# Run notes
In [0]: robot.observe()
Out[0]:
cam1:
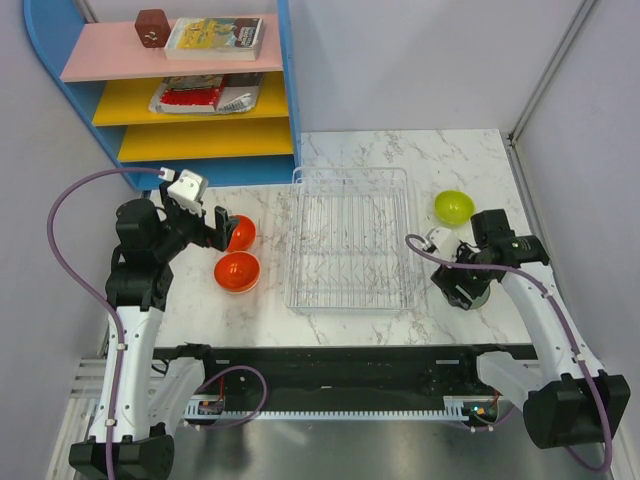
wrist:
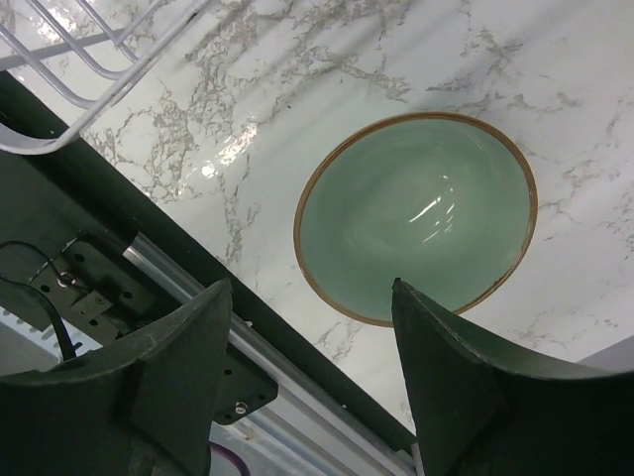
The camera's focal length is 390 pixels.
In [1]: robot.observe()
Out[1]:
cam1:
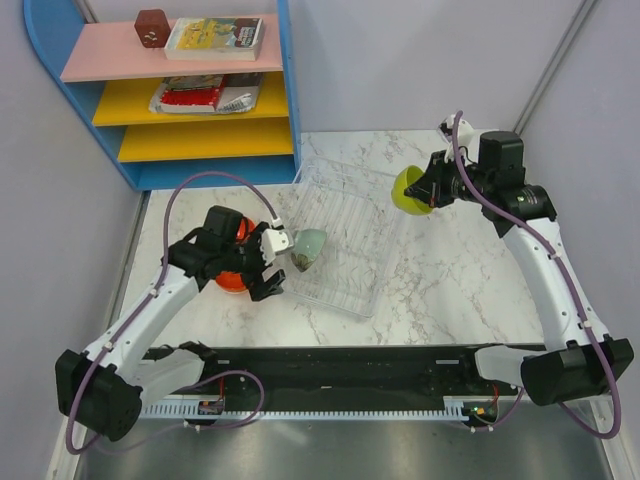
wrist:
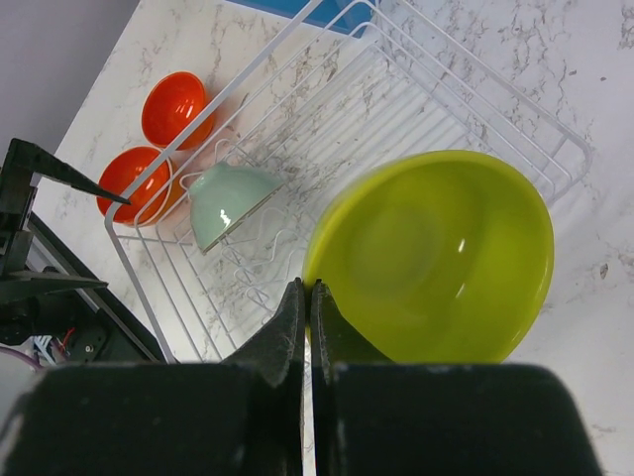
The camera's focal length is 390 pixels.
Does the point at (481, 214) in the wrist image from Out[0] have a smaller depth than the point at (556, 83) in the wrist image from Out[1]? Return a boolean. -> true
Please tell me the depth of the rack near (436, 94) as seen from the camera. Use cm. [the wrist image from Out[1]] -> 44.7 centimeters
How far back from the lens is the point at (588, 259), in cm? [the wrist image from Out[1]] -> 35.9 centimeters
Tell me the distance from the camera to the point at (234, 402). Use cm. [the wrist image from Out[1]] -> 3.3 centimeters
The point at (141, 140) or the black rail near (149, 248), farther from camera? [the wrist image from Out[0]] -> the black rail near (149, 248)
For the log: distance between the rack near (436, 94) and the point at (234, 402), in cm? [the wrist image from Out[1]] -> 47.5 centimeters
